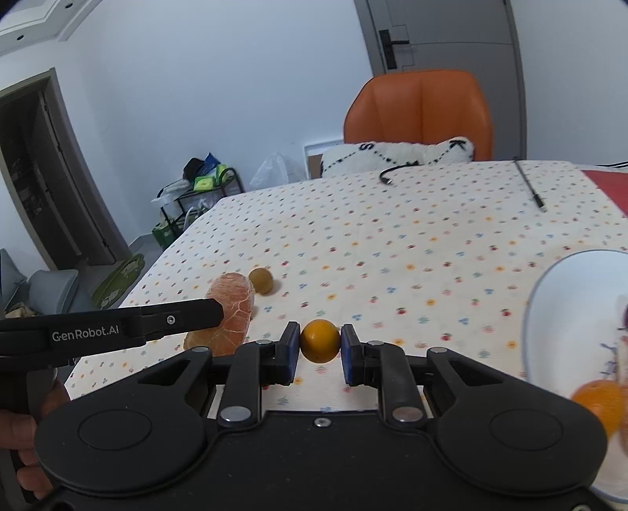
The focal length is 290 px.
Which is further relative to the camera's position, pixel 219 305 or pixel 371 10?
pixel 371 10

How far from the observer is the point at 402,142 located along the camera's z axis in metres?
0.80

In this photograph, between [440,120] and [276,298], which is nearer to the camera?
[276,298]

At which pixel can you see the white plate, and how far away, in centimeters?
(557, 299), 16.3 centimeters

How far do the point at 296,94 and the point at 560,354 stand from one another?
1.75m

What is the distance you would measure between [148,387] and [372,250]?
0.28m

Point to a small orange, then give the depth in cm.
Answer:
(319, 341), 12.8 cm

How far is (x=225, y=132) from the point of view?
1.73m

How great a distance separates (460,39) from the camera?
1114mm

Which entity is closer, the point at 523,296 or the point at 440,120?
the point at 523,296

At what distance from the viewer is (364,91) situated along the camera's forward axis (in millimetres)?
845

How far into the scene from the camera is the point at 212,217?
0.52m

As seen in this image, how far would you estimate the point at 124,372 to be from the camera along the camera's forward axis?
0.796ft

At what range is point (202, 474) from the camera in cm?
3.8

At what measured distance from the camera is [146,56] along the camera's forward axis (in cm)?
142.0

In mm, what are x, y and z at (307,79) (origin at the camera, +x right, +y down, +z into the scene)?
(-91, -1028, 1454)

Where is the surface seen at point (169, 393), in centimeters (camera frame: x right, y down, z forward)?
(-3.7, 3.2, 5.9)

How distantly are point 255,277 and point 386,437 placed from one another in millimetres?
257

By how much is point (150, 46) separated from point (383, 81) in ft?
5.80
